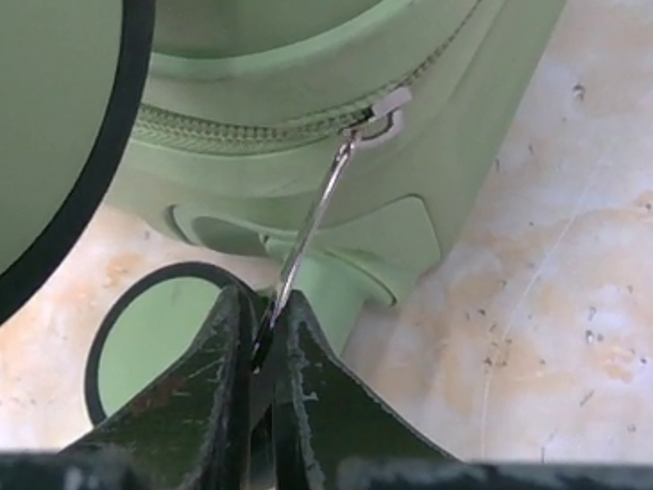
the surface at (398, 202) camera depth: 18.2 centimetres
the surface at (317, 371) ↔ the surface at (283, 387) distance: 0.6 centimetres
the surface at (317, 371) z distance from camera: 10.3 centimetres
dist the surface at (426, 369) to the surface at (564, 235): 5.9 centimetres
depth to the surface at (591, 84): 25.9 centimetres
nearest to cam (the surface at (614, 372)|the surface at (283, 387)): the surface at (283, 387)
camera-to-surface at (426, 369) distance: 23.6 centimetres
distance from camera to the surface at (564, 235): 24.1 centimetres
